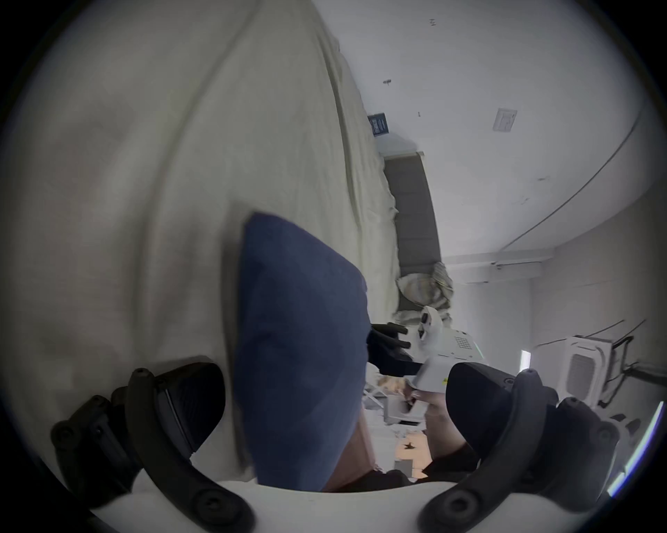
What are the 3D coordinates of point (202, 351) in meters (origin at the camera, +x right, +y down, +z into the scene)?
(-0.061, 0.040, 0.074)

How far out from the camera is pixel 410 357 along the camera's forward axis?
226mm

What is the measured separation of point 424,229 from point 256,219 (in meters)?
1.132

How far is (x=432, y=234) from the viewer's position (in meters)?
1.046

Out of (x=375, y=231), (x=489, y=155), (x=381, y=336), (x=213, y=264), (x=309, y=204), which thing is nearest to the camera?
(x=213, y=264)

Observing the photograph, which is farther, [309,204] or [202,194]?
[309,204]

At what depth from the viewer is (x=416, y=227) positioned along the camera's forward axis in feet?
3.546

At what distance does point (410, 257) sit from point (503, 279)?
18.564ft

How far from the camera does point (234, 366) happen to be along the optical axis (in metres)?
0.094

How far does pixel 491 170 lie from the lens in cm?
127.0

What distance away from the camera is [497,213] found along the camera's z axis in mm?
2042

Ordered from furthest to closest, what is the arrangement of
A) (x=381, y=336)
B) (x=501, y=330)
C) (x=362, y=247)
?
(x=501, y=330), (x=362, y=247), (x=381, y=336)

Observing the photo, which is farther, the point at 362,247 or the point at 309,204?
the point at 362,247

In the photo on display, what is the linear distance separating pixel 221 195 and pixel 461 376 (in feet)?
0.469

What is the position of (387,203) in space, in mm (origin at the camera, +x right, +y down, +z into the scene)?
(289, -342, 1003)

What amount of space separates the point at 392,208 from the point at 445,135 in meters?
0.729

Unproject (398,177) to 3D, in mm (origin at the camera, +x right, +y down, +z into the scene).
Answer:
(424, -593, 1172)

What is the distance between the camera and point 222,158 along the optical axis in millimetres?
81

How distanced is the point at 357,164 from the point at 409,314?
0.810 m

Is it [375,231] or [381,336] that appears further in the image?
[375,231]

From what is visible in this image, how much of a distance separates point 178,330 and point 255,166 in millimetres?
101

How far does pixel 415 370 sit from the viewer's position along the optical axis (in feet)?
0.732

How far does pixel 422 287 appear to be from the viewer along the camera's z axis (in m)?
0.978
